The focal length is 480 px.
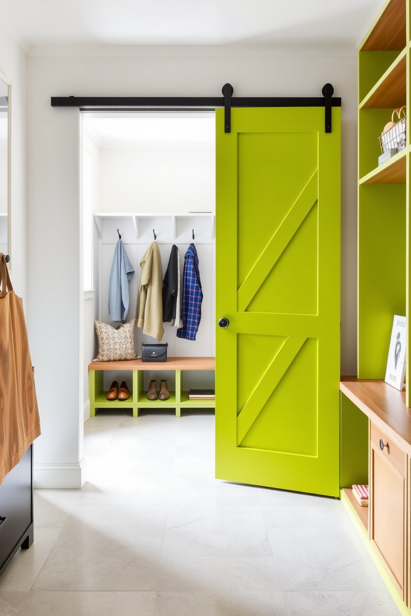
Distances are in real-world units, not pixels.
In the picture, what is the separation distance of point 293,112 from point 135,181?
8.10 ft

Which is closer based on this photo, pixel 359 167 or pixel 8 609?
pixel 8 609

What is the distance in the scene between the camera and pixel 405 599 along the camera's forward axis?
5.39 feet

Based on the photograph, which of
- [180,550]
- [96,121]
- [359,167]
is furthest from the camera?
[96,121]

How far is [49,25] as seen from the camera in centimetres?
252

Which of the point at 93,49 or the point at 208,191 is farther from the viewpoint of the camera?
the point at 208,191

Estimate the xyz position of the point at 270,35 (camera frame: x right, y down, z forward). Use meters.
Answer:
(0.35, -1.47, 2.61)

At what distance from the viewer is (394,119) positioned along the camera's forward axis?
250 centimetres

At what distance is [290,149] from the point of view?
2.71 metres

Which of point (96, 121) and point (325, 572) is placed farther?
point (96, 121)

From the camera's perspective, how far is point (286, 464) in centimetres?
275

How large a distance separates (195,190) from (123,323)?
151 cm

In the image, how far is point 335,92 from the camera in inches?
108

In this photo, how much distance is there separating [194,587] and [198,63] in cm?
263

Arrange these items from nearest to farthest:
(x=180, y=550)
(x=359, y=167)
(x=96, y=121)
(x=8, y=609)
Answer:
(x=8, y=609), (x=180, y=550), (x=359, y=167), (x=96, y=121)

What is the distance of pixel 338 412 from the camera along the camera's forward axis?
2.69 metres

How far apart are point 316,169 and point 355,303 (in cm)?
79

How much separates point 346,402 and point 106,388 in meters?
2.77

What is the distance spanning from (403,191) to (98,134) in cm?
299

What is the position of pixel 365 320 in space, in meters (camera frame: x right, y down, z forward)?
(0.85, 0.07, 2.59)

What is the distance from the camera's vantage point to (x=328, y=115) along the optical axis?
267 centimetres

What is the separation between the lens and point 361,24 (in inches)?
98.9

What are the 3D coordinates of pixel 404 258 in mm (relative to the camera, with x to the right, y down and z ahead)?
(1063, -266, 2595)
